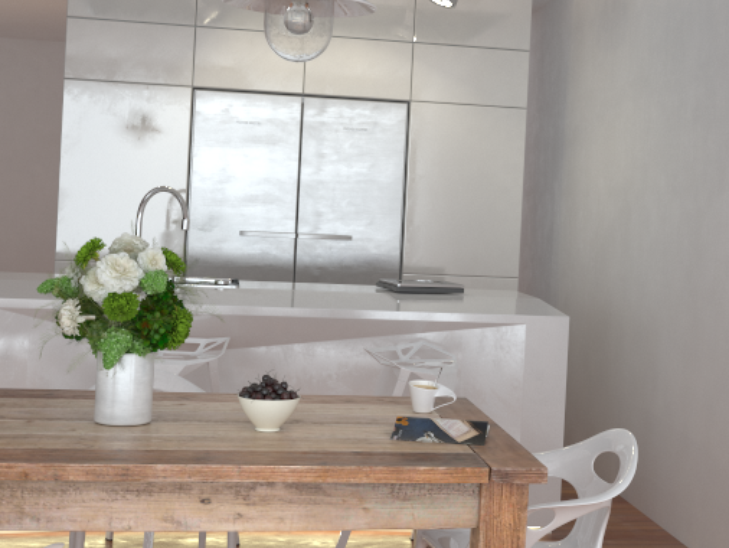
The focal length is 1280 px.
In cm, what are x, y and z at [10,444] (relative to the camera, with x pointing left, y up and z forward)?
(73, -35, 277)

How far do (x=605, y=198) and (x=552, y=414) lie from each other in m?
1.59

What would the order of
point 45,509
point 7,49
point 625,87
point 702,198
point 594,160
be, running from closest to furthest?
point 45,509 → point 702,198 → point 625,87 → point 594,160 → point 7,49

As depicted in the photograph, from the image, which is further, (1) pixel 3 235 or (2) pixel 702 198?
(1) pixel 3 235

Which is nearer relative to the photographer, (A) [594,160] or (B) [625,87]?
(B) [625,87]

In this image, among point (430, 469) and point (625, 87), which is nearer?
point (430, 469)

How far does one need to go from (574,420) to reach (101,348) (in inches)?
159

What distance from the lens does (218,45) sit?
6616 mm

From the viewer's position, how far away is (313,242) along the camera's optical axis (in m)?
6.74

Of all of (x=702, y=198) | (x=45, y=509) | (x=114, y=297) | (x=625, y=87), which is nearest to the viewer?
(x=45, y=509)

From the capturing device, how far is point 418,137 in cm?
675

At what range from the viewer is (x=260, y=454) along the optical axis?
275 centimetres

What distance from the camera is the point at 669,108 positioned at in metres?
5.30

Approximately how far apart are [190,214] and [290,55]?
145 inches

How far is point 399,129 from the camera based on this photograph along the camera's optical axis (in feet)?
22.1

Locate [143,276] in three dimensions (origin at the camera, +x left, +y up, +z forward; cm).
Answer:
(50, 0, 298)

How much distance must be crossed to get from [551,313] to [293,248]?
2.08 meters

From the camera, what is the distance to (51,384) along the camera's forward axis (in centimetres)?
477

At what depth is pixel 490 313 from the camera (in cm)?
491

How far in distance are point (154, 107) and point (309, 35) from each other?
12.2 feet

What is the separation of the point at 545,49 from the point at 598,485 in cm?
457

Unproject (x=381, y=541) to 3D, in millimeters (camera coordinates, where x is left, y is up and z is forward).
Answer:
(-67, -1008, 4901)

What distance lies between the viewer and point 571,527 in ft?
17.1
